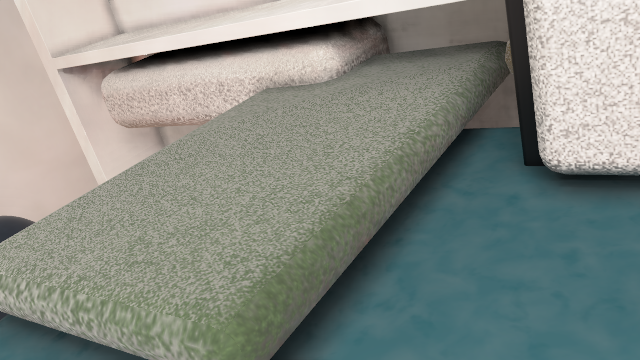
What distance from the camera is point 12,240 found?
80.5 cm

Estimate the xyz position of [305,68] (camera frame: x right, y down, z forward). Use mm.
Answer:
(-31, -241, 1197)

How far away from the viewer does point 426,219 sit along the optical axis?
759mm

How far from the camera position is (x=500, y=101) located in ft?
4.208

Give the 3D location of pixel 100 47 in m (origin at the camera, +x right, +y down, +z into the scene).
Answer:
(-0.624, -0.377, 1.577)

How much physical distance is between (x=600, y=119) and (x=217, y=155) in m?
0.568

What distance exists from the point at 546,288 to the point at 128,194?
23.94 inches

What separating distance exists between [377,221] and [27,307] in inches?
17.27

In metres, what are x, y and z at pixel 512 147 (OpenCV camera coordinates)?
(0.311, -0.052, 0.896)

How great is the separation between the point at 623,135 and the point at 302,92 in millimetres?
656

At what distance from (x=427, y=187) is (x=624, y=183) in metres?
0.263

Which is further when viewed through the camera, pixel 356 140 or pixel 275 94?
pixel 275 94

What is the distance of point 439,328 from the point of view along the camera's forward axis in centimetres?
55.9

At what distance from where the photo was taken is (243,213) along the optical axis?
26.98 inches

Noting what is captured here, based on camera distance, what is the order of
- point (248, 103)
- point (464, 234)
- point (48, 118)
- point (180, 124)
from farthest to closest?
1. point (48, 118)
2. point (180, 124)
3. point (248, 103)
4. point (464, 234)

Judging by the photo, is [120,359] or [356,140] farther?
[356,140]

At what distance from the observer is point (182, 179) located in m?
0.857

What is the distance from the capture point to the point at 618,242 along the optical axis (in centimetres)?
61.0

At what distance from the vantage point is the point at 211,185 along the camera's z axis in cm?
80.1

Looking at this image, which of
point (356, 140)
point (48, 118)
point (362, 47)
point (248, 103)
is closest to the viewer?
point (356, 140)

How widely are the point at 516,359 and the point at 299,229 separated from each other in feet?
0.827

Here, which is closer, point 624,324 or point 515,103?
point 624,324

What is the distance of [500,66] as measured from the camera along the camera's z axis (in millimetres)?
1061
